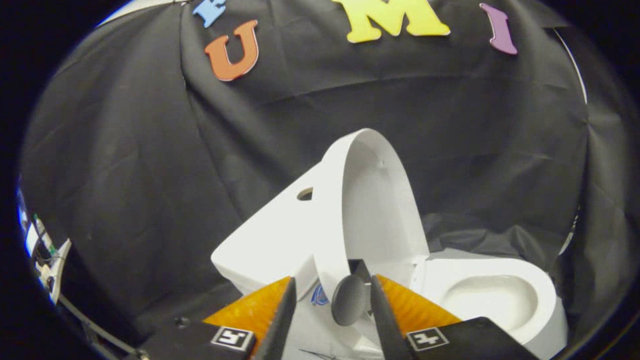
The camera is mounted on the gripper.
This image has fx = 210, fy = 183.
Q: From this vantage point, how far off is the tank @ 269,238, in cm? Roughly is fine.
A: around 24 cm
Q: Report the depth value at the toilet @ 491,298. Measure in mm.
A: around 305 mm
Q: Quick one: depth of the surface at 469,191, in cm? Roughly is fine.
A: around 86 cm
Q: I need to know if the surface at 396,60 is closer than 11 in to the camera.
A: no
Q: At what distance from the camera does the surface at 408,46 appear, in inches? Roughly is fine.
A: around 24 in
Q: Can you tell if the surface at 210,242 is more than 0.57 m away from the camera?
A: yes
